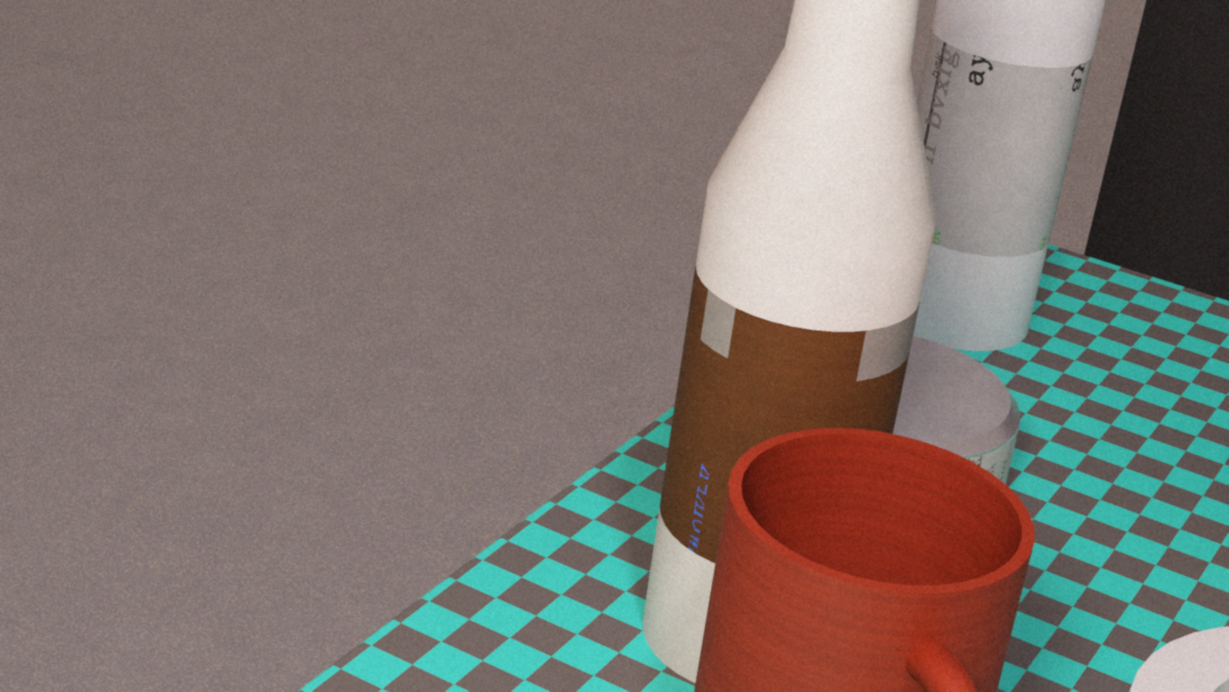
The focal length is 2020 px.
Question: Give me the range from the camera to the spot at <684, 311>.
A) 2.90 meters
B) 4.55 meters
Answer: A

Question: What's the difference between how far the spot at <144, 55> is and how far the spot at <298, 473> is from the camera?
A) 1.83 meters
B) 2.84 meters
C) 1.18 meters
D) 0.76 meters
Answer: C

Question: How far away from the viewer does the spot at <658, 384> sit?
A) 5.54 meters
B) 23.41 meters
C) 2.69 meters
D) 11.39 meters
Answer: C

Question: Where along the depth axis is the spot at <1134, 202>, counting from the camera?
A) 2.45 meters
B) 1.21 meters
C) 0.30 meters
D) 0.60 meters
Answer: B

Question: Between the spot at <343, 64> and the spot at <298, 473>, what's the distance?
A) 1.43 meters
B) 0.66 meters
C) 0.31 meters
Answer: A

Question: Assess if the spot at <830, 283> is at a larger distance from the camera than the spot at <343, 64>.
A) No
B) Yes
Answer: A

